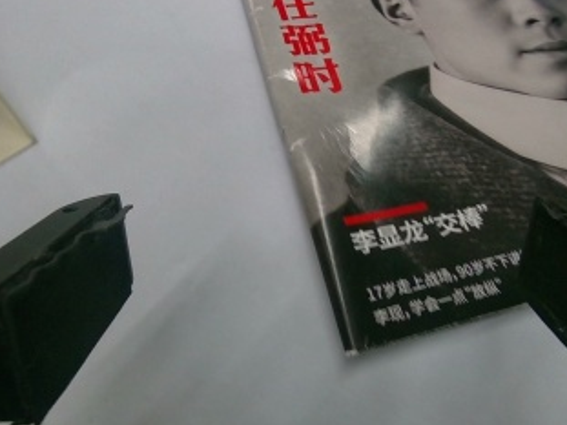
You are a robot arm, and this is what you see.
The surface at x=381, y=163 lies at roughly 0.14 m from the camera.
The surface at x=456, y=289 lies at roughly 0.12 m from the camera.
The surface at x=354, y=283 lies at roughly 0.13 m from the camera.
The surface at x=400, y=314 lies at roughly 0.12 m from the camera.
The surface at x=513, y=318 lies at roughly 0.12 m from the camera.
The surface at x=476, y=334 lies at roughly 0.12 m from the camera.
